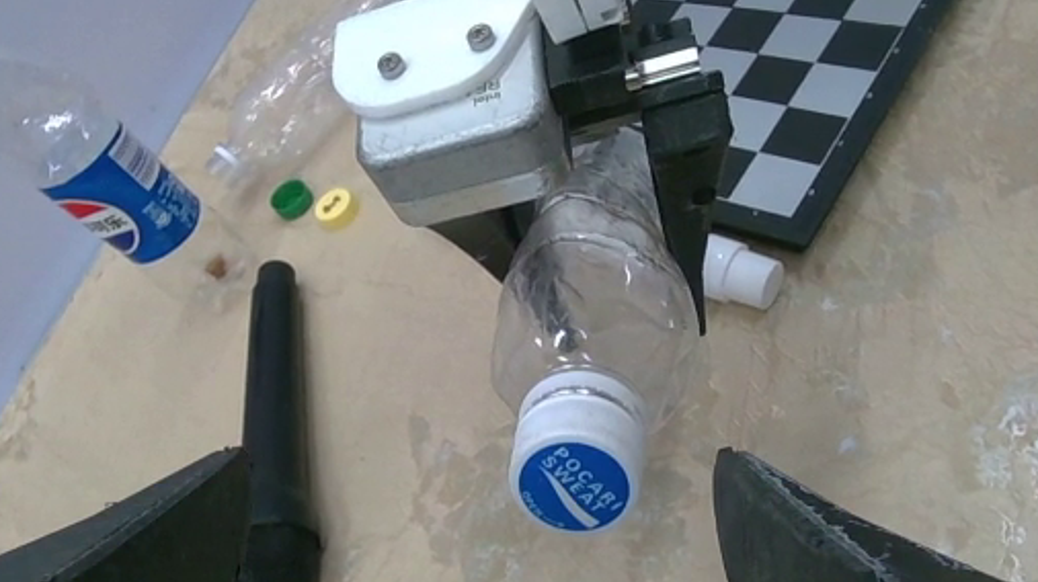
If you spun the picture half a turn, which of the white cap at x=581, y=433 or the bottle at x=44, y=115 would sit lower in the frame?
the bottle
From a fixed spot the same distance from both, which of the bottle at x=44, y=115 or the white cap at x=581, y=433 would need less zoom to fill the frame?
the bottle
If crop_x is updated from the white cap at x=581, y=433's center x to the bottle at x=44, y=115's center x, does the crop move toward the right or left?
left
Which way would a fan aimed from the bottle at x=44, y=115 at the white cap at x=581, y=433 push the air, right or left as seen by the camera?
right
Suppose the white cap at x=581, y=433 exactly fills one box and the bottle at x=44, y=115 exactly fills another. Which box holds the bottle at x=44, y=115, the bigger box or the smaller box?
the bigger box
